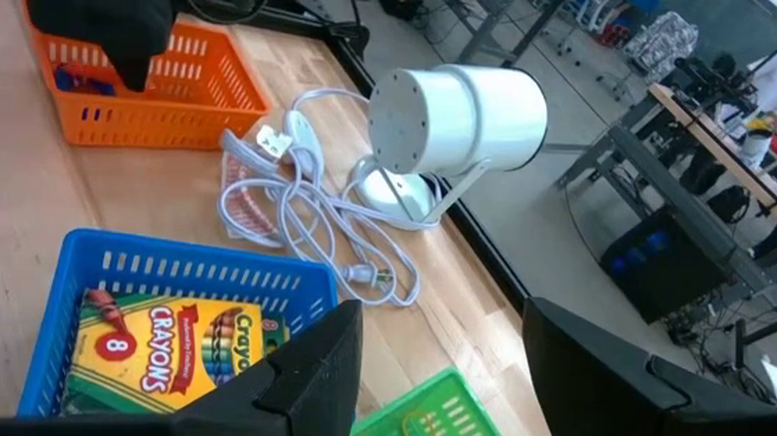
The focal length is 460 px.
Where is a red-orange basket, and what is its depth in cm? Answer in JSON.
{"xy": [149, 113], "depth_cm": 32.3}
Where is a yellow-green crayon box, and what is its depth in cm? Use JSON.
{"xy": [164, 346], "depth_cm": 24.7}
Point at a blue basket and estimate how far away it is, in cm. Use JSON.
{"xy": [111, 261], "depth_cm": 25.2}
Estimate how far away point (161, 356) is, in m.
0.243
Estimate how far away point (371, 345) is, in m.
0.370
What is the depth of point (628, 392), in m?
0.065
